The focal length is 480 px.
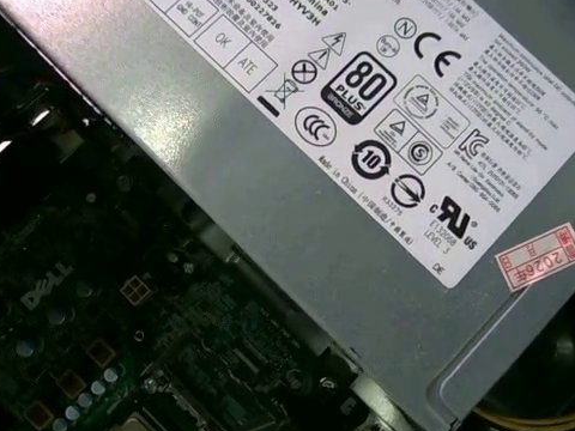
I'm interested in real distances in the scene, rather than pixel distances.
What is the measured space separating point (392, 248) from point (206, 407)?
0.162 m

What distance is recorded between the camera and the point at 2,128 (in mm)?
182

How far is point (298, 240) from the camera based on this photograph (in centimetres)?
8.0

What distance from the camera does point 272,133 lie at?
82 mm

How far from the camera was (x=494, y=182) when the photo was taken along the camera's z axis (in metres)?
0.083

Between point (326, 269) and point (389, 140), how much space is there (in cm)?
2.5

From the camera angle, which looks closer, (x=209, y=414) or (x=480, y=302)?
(x=480, y=302)

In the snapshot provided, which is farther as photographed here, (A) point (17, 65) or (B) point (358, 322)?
(A) point (17, 65)

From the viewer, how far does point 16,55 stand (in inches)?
6.03

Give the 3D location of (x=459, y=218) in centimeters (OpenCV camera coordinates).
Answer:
(3.0, 0.1, 8.2)

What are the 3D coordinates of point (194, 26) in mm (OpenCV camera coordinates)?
(-16, -33, 85)

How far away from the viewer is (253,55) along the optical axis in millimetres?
84

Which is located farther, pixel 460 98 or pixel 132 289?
pixel 132 289

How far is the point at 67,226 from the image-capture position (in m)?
0.219

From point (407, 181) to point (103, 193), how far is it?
176 millimetres

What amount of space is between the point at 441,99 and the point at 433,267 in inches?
1.18

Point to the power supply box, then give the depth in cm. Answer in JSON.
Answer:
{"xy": [385, 93], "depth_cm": 8.4}

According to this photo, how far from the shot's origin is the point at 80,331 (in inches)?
8.32
